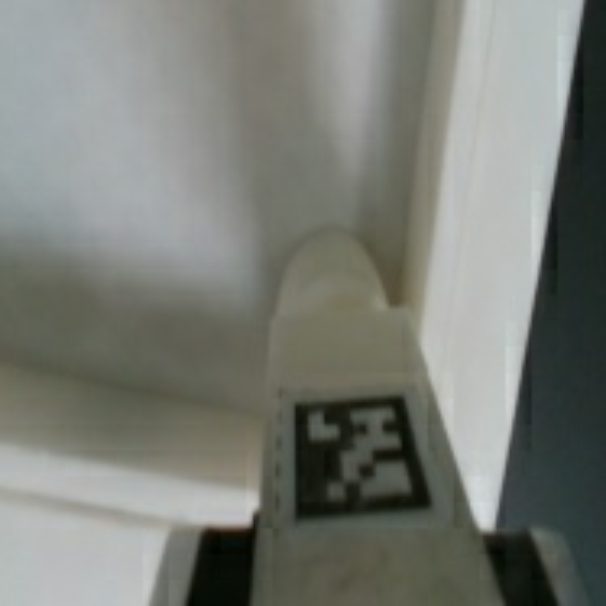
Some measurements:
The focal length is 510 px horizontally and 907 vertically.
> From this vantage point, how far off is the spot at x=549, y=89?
11.4cm.
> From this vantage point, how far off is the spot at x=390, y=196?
14.3cm.
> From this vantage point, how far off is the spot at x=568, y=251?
15.2cm.
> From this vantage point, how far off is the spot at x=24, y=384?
14.1cm.
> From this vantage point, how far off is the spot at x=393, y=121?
13.9cm.
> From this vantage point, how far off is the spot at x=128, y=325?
14.6cm.
